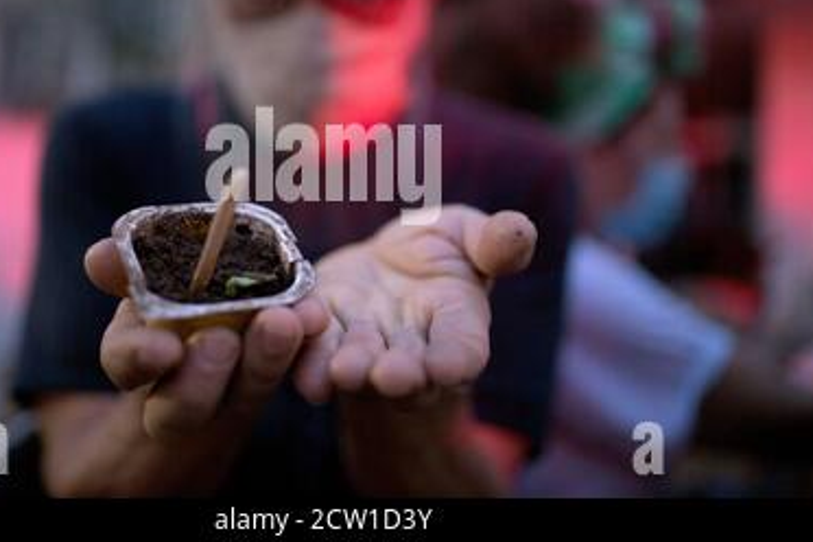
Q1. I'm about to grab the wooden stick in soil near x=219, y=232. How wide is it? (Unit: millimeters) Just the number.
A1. 9

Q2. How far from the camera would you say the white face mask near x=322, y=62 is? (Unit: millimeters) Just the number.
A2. 1037

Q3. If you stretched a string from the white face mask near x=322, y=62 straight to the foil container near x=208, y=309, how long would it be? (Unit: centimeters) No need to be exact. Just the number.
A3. 31

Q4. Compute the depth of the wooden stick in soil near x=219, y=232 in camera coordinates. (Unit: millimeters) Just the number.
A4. 768

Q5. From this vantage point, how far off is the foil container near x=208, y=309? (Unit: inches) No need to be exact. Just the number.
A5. 30

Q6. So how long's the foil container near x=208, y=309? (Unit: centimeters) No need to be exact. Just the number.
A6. 9

